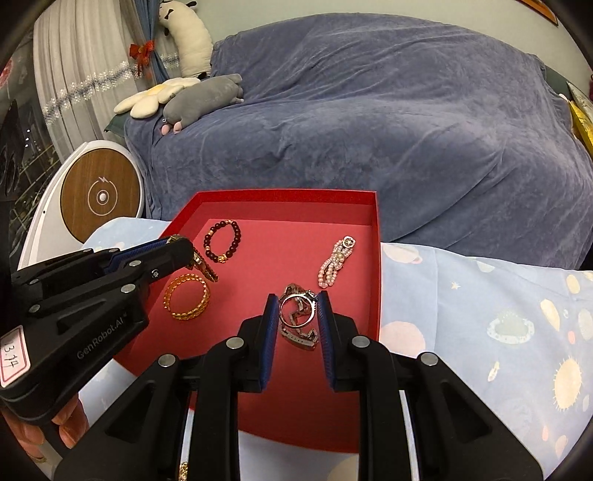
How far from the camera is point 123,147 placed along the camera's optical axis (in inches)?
31.38

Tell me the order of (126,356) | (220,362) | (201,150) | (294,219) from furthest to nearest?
(201,150)
(294,219)
(126,356)
(220,362)

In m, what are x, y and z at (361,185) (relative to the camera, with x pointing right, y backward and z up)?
(0.186, -0.631, 0.160)

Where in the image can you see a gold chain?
(204, 268)

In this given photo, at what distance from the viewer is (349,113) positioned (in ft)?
2.014

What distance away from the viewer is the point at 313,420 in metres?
0.130

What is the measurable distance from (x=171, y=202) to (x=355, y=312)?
3.406 ft

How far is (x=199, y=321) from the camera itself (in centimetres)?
20.6

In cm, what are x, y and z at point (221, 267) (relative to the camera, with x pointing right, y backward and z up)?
(-8.8, -25.5, -3.2)

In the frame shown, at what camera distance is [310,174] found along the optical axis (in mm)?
675

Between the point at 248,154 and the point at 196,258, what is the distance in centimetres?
64.7

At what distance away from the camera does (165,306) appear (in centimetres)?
21.9

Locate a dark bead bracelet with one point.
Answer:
(222,241)

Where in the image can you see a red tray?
[374, 259]

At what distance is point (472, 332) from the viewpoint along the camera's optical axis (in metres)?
0.147

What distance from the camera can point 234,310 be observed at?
21.2 centimetres

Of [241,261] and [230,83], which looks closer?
[241,261]

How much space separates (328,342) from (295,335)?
0.105 metres

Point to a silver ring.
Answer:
(297, 310)

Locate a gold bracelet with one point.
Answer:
[187, 302]

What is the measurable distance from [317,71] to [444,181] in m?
0.732

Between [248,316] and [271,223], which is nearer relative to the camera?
[248,316]
